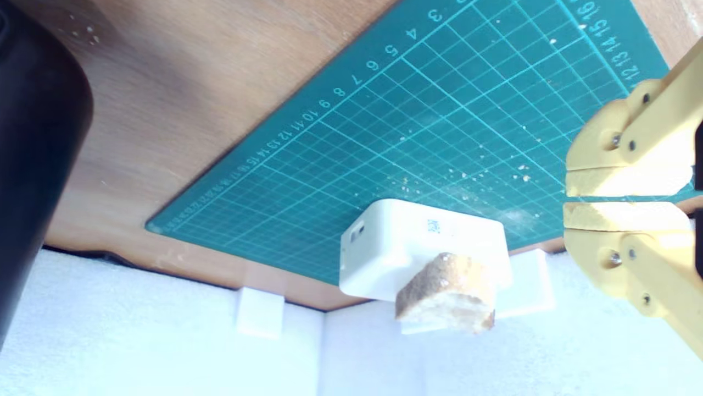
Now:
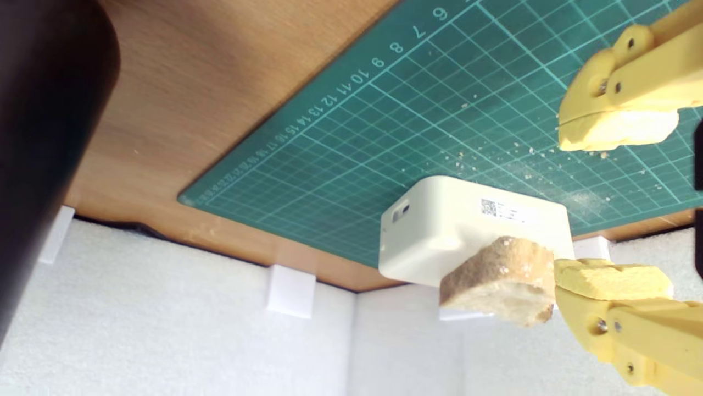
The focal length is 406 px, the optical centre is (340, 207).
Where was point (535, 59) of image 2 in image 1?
[455, 100]
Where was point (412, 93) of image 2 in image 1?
[357, 128]
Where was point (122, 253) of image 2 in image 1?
[90, 282]
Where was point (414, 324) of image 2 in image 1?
[379, 339]
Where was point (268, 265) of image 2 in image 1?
[236, 288]
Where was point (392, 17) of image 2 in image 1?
[333, 68]
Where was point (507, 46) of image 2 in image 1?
[431, 90]
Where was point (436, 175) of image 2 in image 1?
[386, 198]
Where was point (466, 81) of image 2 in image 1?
[401, 118]
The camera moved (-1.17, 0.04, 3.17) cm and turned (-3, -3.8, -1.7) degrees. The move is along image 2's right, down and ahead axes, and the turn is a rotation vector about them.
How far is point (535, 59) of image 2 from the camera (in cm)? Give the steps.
In image 1: (455, 100)
Lens distortion: small
Corrected for the turn = (455, 100) rotated by (3, 3.8, 1.7) degrees = (490, 78)
Disparity in x = 490 − 535 = -45 px
Pixels from centre = 490 − 340 = 150 px
Depth = (focal length × move right − pixels from centre × move ahead) ÷ disparity = (406 × (-1.17) − 150 × 3.17) ÷ (-45) = (-475.02 − 475.5) ÷ (-45) = -950.52 ÷ (-45) = 21.1 cm
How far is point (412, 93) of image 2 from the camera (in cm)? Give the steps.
In image 1: (357, 128)
Lens distortion: small
Corrected for the turn = (357, 128) rotated by (3, 3.8, 1.7) degrees = (387, 106)
Disparity in x = 387 − 412 = -25 px
Pixels from centre = 387 − 340 = 47 px
Depth = (focal length × move right − pixels from centre × move ahead) ÷ disparity = (406 × (-1.17) − 47 × 3.17) ÷ (-25) = (-475.02 − 148.99) ÷ (-25) = -624.01 ÷ (-25) = 25.0 cm
